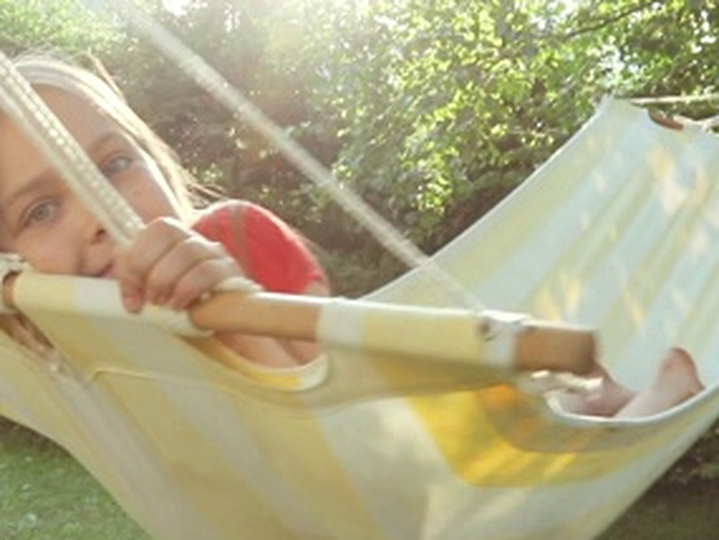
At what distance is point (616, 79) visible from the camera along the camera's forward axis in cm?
375

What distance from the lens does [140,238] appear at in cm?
90

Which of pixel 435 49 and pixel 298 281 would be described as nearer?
pixel 298 281

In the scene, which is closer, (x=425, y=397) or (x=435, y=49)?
(x=425, y=397)

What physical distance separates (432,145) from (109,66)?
358 centimetres

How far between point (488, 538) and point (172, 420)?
0.88 ft

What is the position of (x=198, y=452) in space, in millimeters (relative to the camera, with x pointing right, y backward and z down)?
(-132, -1090, 149)

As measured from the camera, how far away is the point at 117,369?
1.06 metres

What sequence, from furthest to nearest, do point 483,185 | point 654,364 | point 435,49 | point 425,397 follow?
point 483,185 → point 435,49 → point 654,364 → point 425,397

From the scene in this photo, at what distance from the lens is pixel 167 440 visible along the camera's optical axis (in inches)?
43.8

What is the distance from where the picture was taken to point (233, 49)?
6336mm

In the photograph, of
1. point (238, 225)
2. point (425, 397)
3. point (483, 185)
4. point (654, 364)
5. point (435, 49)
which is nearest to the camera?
point (425, 397)

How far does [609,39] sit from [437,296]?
191cm

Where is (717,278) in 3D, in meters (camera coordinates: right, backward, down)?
(0.59, -2.28, 0.01)

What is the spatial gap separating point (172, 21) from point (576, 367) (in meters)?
5.95

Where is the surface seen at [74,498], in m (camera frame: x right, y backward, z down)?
(-0.99, -4.59, 0.79)

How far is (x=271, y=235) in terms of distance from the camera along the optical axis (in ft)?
5.13

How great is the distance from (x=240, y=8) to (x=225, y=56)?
0.26 m

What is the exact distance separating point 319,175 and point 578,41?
2.49 m

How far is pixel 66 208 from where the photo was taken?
1.27 metres

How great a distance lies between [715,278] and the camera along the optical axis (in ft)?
7.48

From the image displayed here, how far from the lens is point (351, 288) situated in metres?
4.92

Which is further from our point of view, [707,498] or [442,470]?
[707,498]
